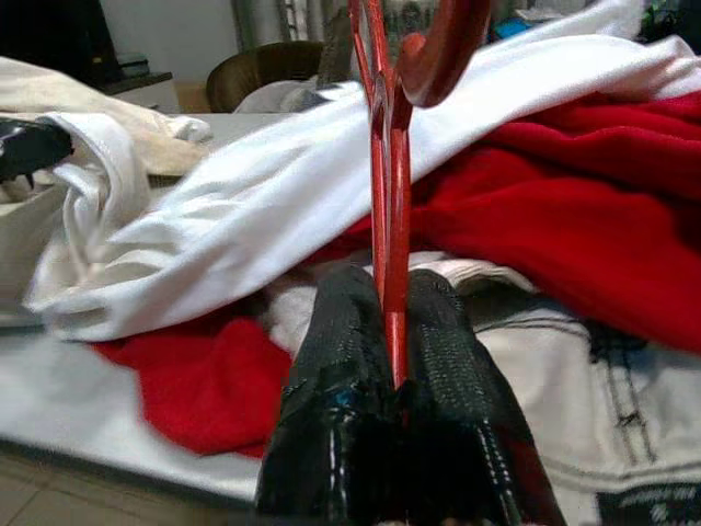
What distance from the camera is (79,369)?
0.779 feet

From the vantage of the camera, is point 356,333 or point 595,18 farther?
point 595,18

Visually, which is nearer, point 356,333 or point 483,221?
point 356,333

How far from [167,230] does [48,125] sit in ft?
0.328

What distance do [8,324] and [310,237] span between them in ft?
0.676

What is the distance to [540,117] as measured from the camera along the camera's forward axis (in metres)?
0.208

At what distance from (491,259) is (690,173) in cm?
7.7

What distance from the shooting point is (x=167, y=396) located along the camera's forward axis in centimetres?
20.6

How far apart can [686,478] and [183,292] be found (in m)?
0.224

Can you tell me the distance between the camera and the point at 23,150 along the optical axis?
0.806ft

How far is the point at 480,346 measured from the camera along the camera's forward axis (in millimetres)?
68

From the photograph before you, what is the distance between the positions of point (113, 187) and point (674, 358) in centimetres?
30.4

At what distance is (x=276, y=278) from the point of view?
9.75 inches

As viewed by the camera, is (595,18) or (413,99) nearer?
(413,99)

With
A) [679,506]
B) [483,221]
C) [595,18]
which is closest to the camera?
[679,506]

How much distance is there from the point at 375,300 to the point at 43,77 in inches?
25.30

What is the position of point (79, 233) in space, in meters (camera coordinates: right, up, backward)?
(-0.168, 0.016, -0.273)

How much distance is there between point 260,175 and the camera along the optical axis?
0.803 feet

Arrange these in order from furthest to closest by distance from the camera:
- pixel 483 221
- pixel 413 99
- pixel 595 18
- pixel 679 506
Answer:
pixel 595 18, pixel 483 221, pixel 679 506, pixel 413 99

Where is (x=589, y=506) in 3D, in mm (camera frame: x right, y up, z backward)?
(81, -83, -147)

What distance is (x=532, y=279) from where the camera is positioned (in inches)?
7.06

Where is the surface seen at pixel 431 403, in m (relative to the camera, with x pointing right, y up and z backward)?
(0.011, -0.020, -0.059)

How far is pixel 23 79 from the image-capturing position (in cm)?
53.1
